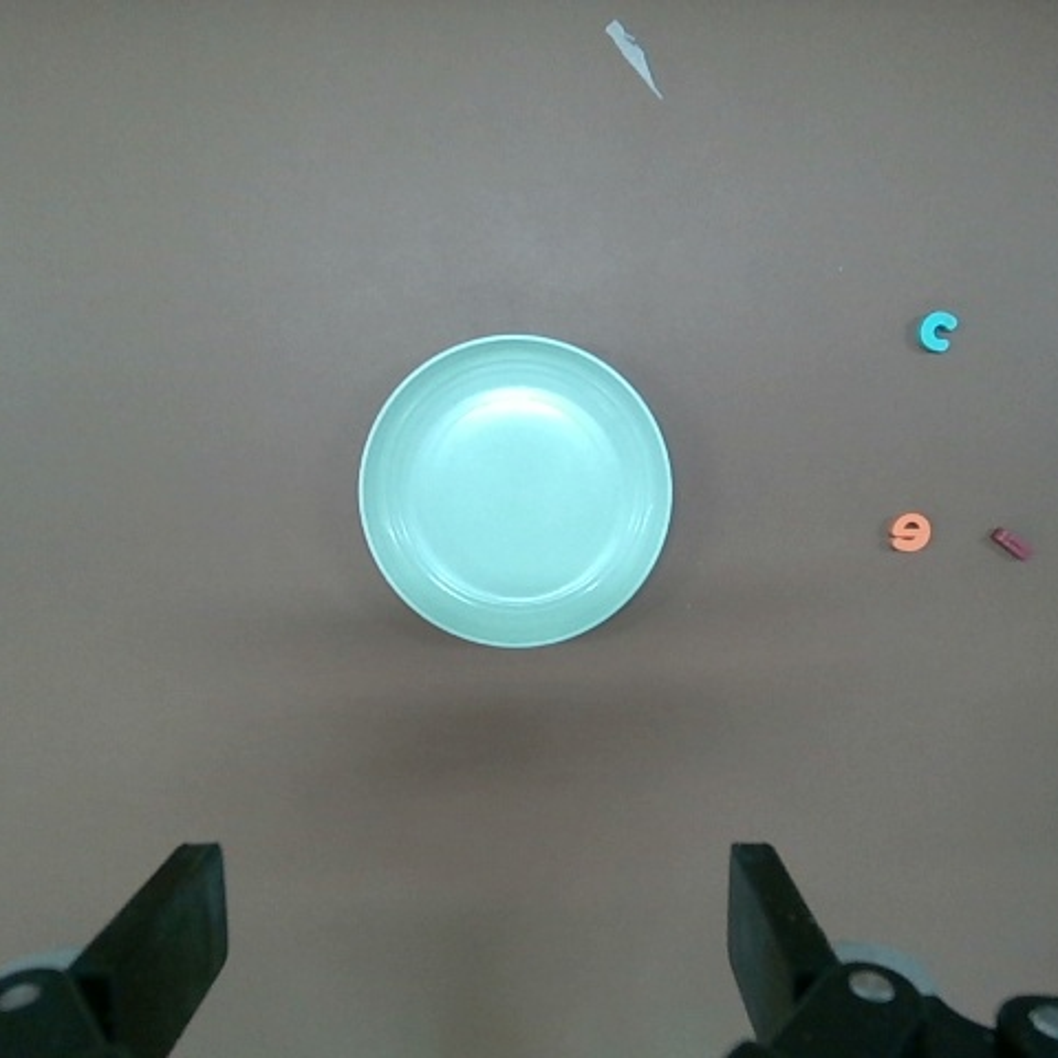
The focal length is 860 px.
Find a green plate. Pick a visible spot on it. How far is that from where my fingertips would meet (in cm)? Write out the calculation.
Where the fingertips would meet: at (479, 861), depth: about 16.4 cm
Green plate: at (514, 492), depth: about 55.7 cm
Forward = object depth - fingertip depth = 55.7 - 16.4 = 39.3 cm
Right of the fingertips: about -0.2 cm
Down from the fingertips: about -9.2 cm
Total distance = sqrt(forward^2 + right^2 + down^2) = sqrt(39.3^2 + (-0.2)^2 + (-9.2)^2) = 40.4 cm
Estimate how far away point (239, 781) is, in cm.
58.9
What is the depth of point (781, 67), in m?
0.526
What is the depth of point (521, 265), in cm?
54.2
